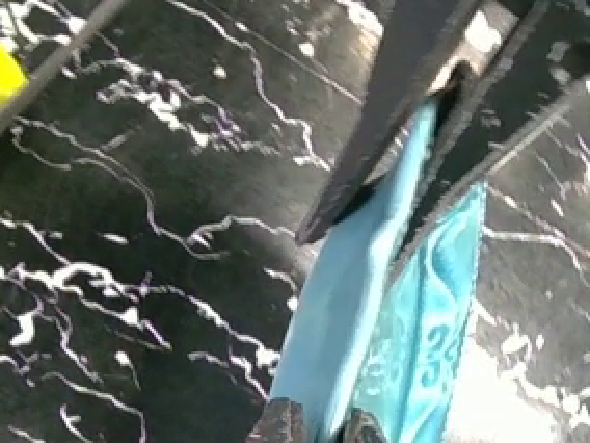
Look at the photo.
What is the true 3D distance from the point at (167, 356) to the point at (516, 84)?
a) 0.287m
b) 0.136m
=> a)
Depth estimate for the point at (260, 221), please.
a) 0.798m
b) 0.427m
=> b)
Distance, the point at (582, 227) to the point at (260, 221)?
a) 0.375m
b) 0.188m
=> b)
